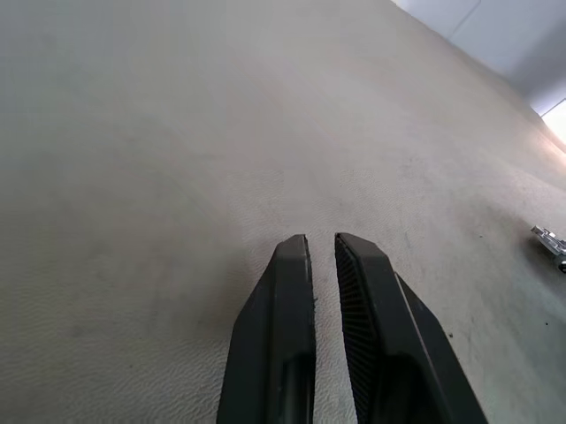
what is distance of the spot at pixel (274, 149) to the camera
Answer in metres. 0.143 m
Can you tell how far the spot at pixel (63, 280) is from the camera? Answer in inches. 3.1 in
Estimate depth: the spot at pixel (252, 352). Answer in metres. 0.061 m
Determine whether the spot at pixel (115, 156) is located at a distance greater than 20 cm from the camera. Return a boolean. False
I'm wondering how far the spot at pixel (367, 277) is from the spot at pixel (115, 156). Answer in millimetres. 81 mm
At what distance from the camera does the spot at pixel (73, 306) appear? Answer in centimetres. 7.7 cm
